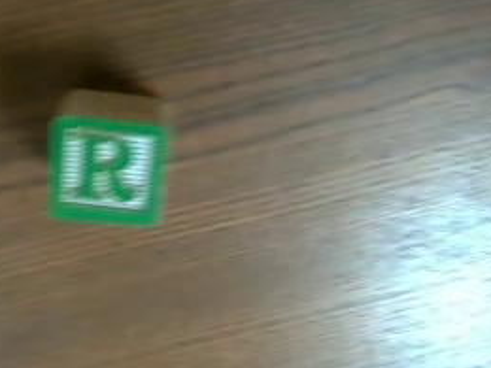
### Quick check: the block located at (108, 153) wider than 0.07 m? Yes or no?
no

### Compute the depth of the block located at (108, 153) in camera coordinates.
0.166 m

